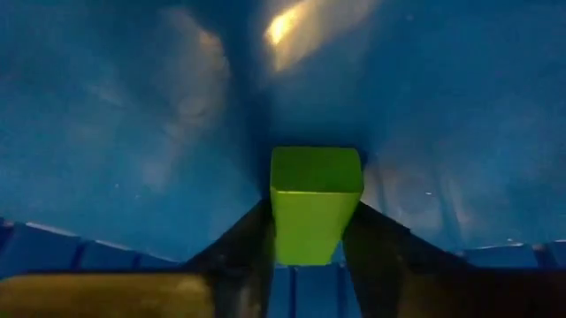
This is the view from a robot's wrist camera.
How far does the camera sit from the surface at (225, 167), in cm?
10.5 centimetres.
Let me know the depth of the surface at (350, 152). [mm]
91 millimetres.
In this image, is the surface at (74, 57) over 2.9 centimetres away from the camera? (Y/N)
Y.
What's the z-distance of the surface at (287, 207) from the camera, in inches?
3.4 inches.
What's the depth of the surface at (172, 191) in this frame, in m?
0.122 metres.
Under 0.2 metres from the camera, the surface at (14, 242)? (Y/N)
Y.
